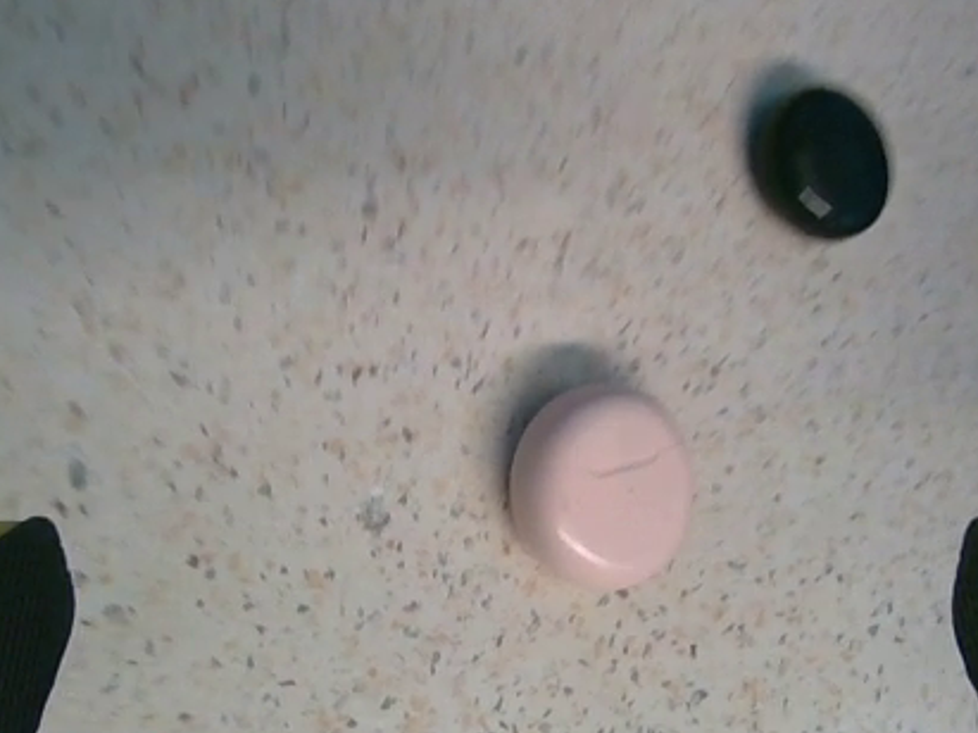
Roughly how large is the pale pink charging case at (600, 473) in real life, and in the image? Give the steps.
Actual size ≈ 4.7 cm
Endpoints: (600, 386), (600, 589)
Size in pixels = 589 - 386 = 203 px
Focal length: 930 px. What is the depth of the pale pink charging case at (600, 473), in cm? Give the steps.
Depth = focal length × actual size / size in pixels = 930 × 4.7 / 203 = 21.5 cm
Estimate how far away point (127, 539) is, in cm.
18.5
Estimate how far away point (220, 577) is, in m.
0.193
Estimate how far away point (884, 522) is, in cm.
29.2
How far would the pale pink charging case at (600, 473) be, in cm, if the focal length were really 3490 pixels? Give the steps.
Depth = focal length × actual size / size in pixels = 3490 × 4.7 / 203 = 80.8 cm
